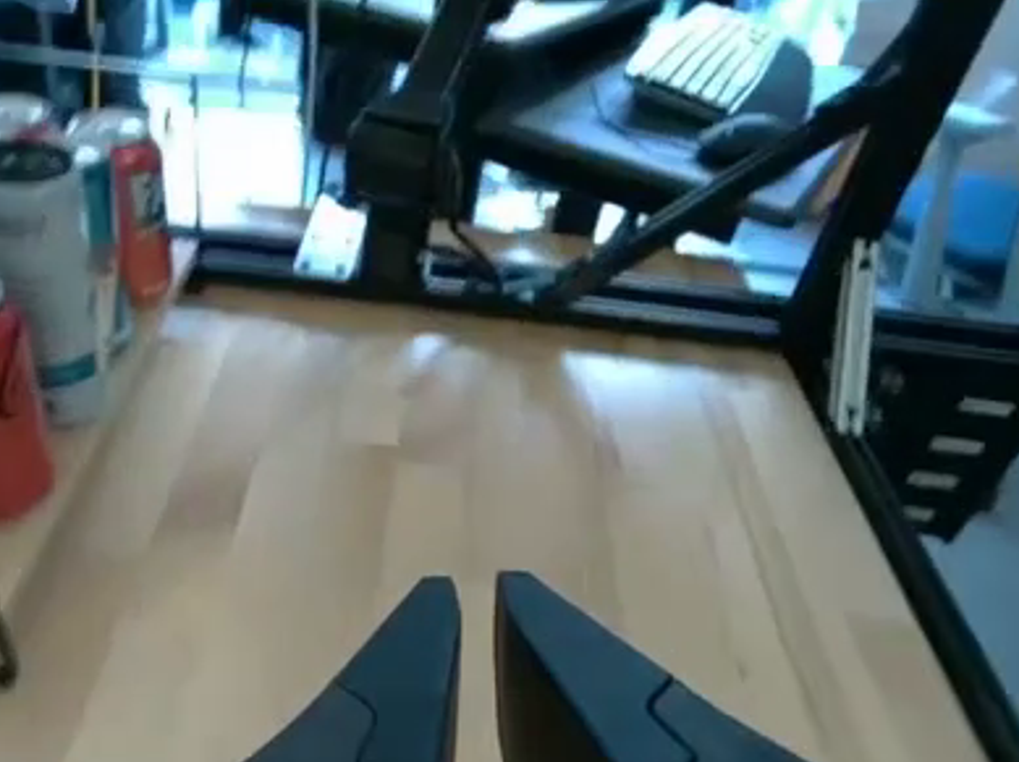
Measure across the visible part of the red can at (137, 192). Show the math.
Real size: about 12.8 cm
Endpoints: (129, 116), (149, 304)
Size in pixels = sqrt((149 - 129)^2 + (304 - 116)^2) = 189 px
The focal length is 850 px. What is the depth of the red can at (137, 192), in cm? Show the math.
Distance = focal length * real size / size in pixels = 850 * 12.8 / 189 = 57.6 cm
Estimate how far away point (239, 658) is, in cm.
44.9
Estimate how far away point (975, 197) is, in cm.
186.8
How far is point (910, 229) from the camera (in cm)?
178.4
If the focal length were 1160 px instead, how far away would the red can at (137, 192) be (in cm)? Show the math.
Distance = focal length * real size / size in pixels = 1160 * 12.8 / 189 = 78.6 cm
